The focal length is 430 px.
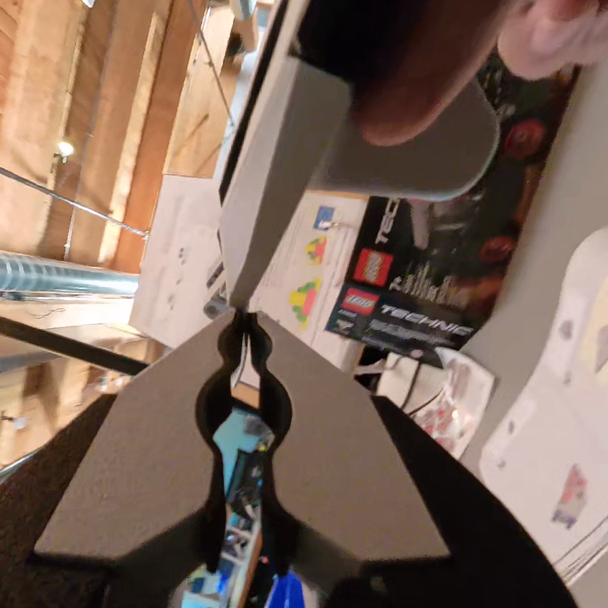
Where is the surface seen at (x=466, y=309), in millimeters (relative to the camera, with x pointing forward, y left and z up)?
(435, -149, -10)

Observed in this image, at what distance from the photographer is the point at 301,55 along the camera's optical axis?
9.0 centimetres

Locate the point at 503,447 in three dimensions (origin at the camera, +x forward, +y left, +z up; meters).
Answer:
(0.329, -0.144, -0.109)

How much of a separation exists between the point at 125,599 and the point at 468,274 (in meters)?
0.427

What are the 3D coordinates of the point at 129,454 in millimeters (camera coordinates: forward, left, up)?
(74, 33, -29)

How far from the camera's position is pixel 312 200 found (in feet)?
2.011

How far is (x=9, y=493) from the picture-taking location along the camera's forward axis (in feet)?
0.208

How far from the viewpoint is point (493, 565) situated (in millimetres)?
63

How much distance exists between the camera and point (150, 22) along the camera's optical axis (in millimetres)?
4511

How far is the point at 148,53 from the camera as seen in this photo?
4.800 m

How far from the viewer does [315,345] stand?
583 mm

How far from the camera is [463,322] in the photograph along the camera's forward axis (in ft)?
1.454

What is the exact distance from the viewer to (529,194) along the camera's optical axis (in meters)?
0.439
